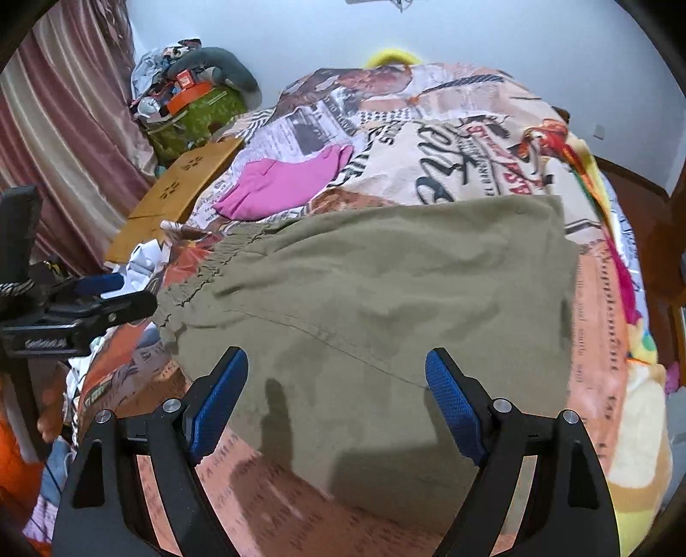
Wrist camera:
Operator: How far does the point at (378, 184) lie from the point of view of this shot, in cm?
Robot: Approximately 31 cm.
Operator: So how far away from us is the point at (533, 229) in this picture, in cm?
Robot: Close to 22 cm.
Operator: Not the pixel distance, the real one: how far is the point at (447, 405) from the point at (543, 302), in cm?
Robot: Close to 18 cm.
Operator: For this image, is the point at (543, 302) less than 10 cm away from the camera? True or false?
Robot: false
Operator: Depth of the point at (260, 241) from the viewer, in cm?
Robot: It's 26 cm away.
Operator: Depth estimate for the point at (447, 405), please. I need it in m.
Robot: Around 0.09 m.
